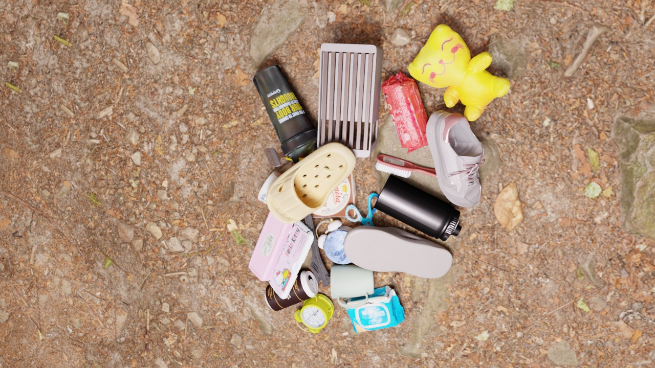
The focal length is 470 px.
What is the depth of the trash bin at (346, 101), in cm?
102.4
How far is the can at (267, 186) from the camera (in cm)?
113.9
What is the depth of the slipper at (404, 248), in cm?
112.1
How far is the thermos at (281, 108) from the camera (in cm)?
107.5
